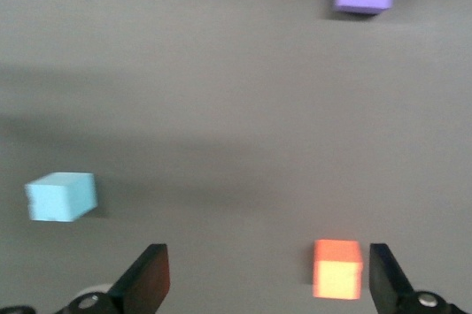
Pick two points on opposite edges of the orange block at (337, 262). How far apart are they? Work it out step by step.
True span: about 8.4 cm
Edge pixels: (336, 298), (339, 240)
Apparent span = sqrt((339 - 336)^2 + (298 - 240)^2) = 58 px
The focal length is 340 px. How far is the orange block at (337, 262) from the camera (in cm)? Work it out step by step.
Distance = focal length * true span / apparent span = 340 * 8.4 / 58 = 49.2 cm
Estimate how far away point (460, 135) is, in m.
0.503
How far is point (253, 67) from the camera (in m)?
0.507
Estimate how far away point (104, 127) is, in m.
0.549
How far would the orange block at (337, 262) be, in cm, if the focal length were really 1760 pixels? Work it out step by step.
Distance = focal length * true span / apparent span = 1760 * 8.4 / 58 = 254.9 cm
